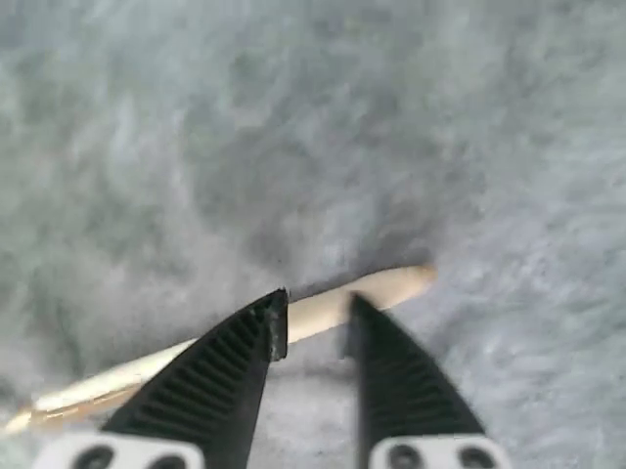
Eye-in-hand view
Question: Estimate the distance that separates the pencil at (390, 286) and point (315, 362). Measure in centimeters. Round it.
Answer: 4

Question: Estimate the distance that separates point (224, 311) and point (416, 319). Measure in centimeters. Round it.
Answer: 6

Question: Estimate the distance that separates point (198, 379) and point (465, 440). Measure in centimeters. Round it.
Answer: 5

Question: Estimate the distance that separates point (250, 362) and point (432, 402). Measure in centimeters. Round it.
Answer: 4

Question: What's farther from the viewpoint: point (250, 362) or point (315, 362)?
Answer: point (315, 362)

